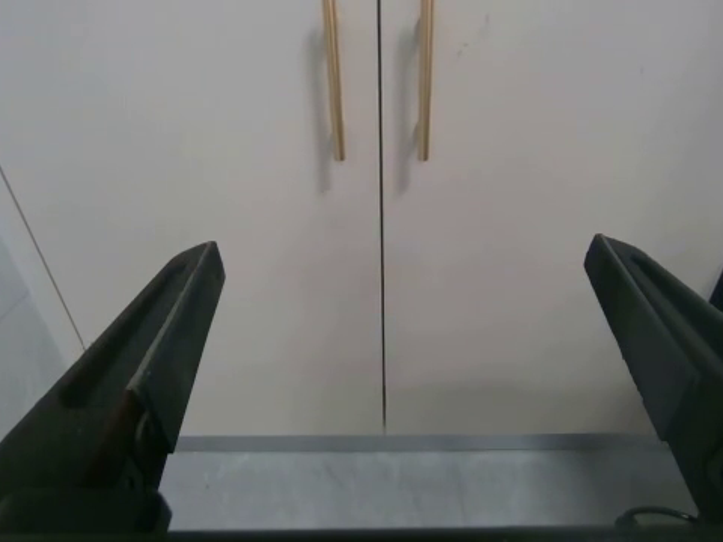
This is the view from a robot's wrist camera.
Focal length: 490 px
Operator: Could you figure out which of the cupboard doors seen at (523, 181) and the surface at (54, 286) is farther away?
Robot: The surface at (54, 286), I'd say.
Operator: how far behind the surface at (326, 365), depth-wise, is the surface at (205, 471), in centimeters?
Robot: The gap is 13cm.
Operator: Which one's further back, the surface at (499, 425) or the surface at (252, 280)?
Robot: The surface at (499, 425) is the more distant one.
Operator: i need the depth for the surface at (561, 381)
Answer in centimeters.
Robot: Close to 70cm.
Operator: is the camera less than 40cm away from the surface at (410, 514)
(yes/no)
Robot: No
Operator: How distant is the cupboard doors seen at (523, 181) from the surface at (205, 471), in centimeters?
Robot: The distance is about 69cm.
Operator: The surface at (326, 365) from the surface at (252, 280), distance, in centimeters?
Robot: It comes to 17cm.
